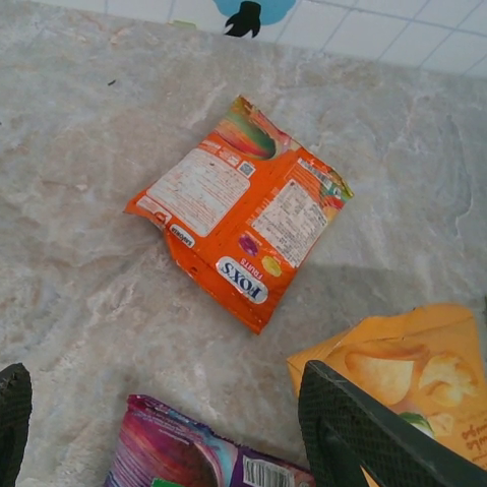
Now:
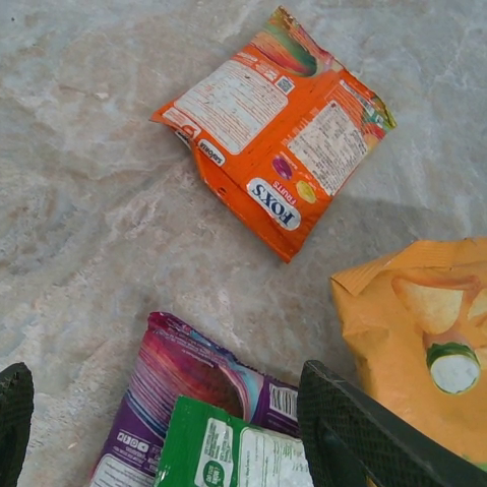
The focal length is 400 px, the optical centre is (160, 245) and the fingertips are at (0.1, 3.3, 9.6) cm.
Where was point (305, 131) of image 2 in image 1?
[267, 210]
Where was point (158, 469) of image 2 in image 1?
out of view
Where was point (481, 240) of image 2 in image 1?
[431, 307]
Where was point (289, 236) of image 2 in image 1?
[257, 309]
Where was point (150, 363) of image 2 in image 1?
[130, 445]
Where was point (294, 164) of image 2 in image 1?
[259, 241]
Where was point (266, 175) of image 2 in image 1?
[234, 253]
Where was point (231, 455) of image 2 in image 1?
out of view
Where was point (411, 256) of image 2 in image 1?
[364, 330]
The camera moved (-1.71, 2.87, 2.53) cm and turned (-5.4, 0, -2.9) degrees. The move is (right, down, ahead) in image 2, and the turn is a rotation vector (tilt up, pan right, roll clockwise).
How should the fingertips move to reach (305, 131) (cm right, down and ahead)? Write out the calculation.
Same point in image 1: (267, 210)
Lens distortion: small
With the camera's turn undone = (267, 210) rotated by (5.4, 0, 2.9) degrees = (271, 177)
Shift in y = 177 - 131 = 46 px
Pixels from centre = 177 - 245 = -68 px
Depth = (focal length * move down - pixels from centre * move ahead) / shift = (400 * 2.87 - (-68) * 2.53) / 46 = (1148 - (-172.04)) / 46 = 1320.04 / 46 = 28.7 cm
Right of the camera ~ 10.5 cm
Down from the camera ~ -8.3 cm
Offset = (right, down, depth) - fingertips = (10.5, -8.3, 28.7) - (0.1, 3.3, 9.6) = (10.4, -11.6, 19.1) cm
Between the fingers? no
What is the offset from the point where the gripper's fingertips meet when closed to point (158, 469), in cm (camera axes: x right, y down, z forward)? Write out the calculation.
Same point in image 1: out of view, so can't triangulate
Estimated depth ~ 17.3 cm
Right of the camera = (x - centre x) * depth / focal length = (158 - 160) * 17.3 / 400 = -0.1 cm
Down from the camera = (y - centre y) * depth / focal length = (469 - 245) * 17.3 / 400 = 9.7 cm
Offset = (right, down, depth) - fingertips = (-0.1, 9.7, 17.3) - (0.1, 3.3, 9.6) = (-0.2, 6.4, 7.7) cm
Between the fingers? no
